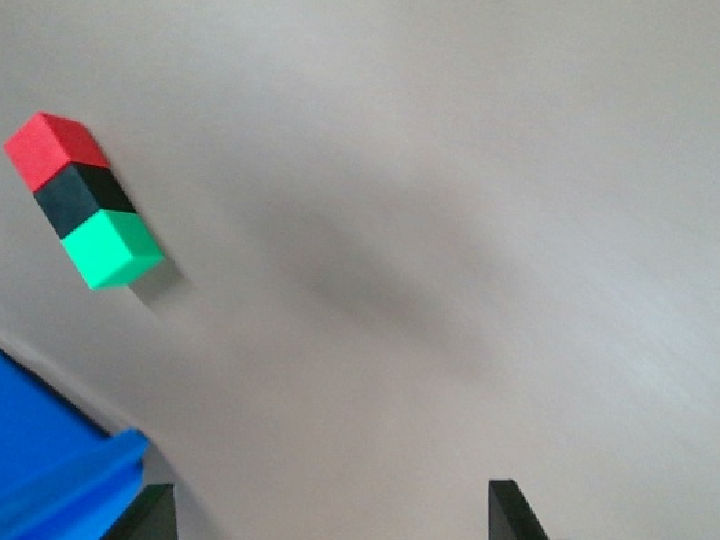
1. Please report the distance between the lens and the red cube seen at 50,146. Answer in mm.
319 mm
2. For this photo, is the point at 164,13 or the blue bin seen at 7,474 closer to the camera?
the blue bin seen at 7,474
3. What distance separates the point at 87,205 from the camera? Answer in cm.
31.4 cm
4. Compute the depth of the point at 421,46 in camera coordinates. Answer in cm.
30.4 cm
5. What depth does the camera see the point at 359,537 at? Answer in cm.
33.1 cm
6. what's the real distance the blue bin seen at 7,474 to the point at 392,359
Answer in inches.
8.7 in
